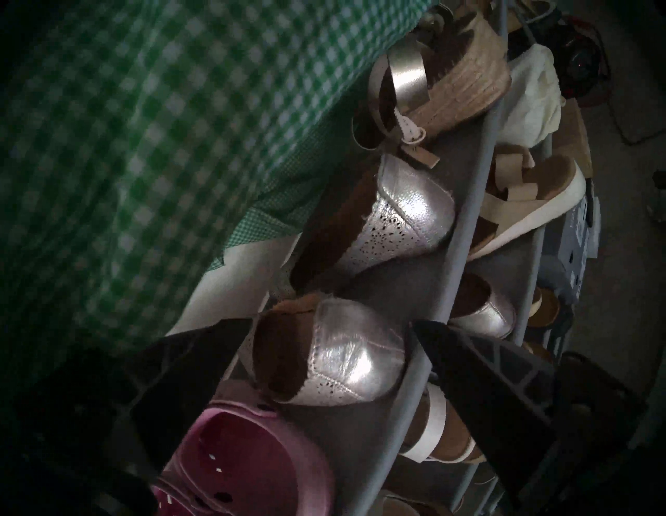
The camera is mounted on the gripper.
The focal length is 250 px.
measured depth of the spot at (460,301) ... 280 millimeters
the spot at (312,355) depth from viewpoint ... 135 millimeters
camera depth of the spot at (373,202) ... 168 millimeters
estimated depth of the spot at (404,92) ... 190 millimeters
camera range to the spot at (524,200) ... 264 millimeters
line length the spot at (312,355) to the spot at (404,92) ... 206 millimeters
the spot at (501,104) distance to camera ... 207 millimeters
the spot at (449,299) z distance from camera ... 164 millimeters
